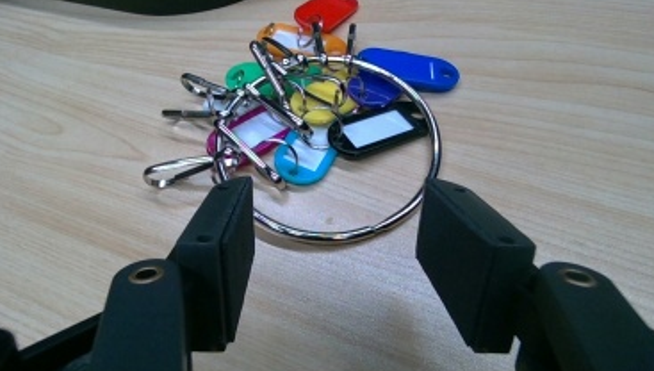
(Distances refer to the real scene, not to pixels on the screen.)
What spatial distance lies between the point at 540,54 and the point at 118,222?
0.20 metres

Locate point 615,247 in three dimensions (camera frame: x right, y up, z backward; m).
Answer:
(0.096, -0.021, -0.133)

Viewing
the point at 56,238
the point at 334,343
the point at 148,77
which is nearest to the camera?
the point at 334,343

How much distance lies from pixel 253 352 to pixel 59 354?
6.3 cm

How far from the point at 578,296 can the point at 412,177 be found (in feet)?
0.30

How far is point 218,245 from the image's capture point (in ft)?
0.23

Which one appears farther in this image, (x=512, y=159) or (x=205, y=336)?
(x=512, y=159)

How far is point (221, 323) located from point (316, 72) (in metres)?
0.12

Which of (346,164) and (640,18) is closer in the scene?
(346,164)

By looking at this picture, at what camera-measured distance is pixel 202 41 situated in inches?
8.23

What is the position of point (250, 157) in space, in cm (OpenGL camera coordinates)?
(-3.0, 1.1, -14.8)

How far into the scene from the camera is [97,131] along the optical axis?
172 millimetres

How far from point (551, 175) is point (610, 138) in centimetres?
3.4

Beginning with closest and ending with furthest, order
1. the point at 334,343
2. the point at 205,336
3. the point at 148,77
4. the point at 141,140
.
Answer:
the point at 205,336 < the point at 334,343 < the point at 141,140 < the point at 148,77

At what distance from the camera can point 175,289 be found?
62 millimetres

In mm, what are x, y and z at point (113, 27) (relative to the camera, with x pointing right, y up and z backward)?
(-126, 93, -221)

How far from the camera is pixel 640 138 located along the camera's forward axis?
16.0 centimetres

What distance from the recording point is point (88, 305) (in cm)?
12.4

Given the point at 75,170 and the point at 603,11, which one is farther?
the point at 603,11

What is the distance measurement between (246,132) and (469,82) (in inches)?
4.10

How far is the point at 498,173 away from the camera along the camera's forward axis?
15.1cm

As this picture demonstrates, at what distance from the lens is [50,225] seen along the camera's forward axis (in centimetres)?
14.3

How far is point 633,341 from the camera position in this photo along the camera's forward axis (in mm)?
55
